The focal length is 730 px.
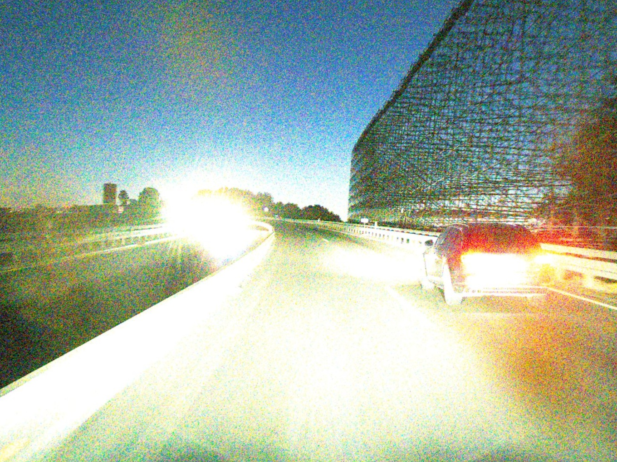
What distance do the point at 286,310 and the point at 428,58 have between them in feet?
195

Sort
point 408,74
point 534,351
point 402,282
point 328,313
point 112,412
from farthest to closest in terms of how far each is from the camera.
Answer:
1. point 408,74
2. point 402,282
3. point 328,313
4. point 534,351
5. point 112,412

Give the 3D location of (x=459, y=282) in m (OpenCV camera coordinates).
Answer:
(2.58, 0.84, 12.41)

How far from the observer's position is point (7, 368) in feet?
24.8

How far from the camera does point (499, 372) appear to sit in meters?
7.37

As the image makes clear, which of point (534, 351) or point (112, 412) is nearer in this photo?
point (112, 412)

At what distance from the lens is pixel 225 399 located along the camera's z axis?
20.7 feet

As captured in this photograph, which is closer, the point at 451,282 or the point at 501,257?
the point at 501,257

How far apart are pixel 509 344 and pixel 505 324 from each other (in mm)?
1744

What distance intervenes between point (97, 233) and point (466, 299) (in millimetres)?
21801

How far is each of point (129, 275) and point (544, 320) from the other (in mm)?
11522

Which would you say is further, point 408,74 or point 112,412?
point 408,74

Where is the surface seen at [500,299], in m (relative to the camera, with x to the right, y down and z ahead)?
(3.08, 1.05, 11.63)

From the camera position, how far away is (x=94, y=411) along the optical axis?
5.58m

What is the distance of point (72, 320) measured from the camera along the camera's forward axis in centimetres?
1096

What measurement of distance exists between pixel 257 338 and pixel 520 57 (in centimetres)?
2914

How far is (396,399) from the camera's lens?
6.18 metres

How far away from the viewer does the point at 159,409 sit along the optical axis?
235 inches

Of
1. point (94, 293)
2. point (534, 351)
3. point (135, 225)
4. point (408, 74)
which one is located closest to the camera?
point (534, 351)

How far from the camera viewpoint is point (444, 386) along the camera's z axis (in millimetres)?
6748

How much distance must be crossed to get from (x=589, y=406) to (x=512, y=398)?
63cm

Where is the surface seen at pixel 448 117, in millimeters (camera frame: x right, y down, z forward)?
(11270, -8679, 58107)

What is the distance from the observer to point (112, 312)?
11.7 metres
